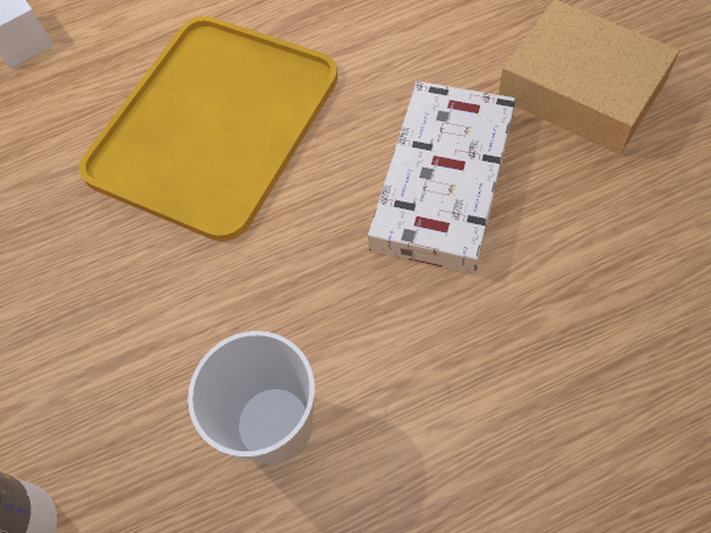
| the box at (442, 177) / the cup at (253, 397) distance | 225 millimeters |
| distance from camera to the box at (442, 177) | 597 millimeters |
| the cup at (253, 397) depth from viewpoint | 555 millimeters |
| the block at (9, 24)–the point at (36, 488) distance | 423 millimeters |
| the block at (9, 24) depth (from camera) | 686 millimeters |
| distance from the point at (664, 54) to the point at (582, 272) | 201 millimeters |
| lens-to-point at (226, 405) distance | 526 millimeters |
